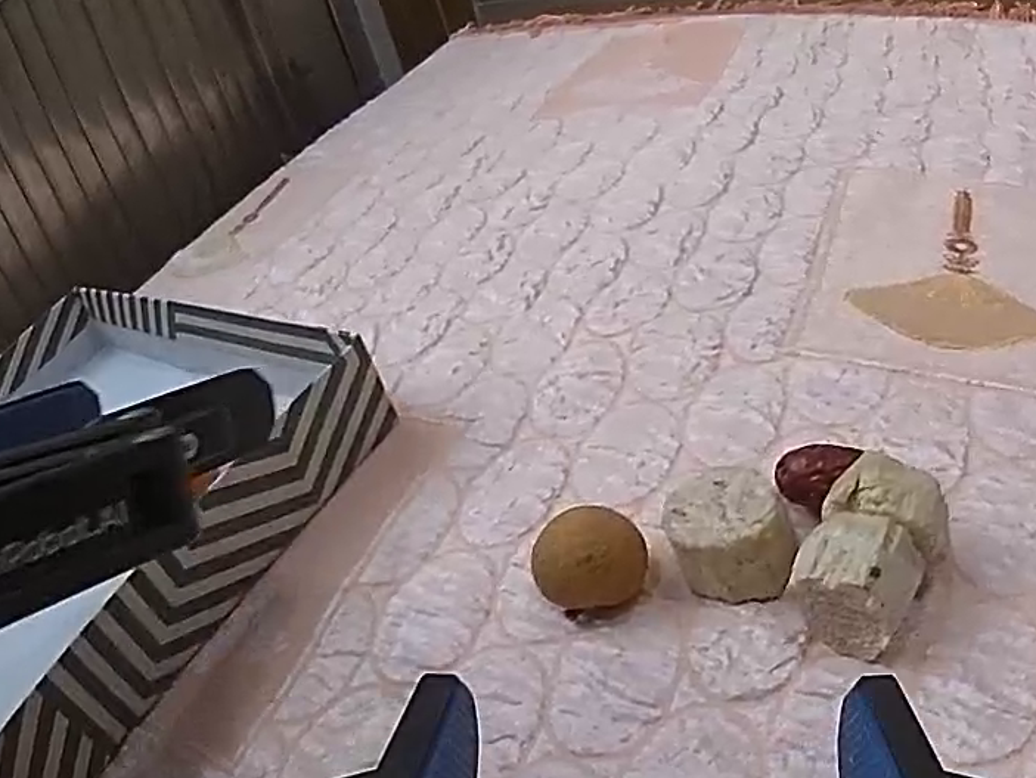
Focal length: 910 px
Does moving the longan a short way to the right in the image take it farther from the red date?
no
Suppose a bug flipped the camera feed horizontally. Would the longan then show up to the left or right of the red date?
right
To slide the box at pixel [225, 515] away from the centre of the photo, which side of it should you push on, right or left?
right
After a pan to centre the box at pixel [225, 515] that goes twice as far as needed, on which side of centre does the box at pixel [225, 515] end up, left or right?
right
